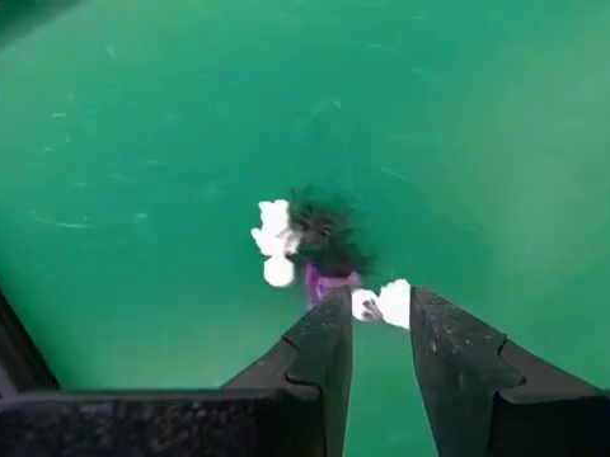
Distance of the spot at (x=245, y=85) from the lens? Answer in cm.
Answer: 17.8 cm.
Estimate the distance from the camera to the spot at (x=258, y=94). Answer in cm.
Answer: 17.7 cm.
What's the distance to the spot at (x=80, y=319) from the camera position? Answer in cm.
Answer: 19.6 cm.
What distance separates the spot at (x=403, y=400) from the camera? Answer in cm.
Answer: 18.2 cm.
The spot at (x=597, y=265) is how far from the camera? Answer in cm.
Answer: 16.7 cm.
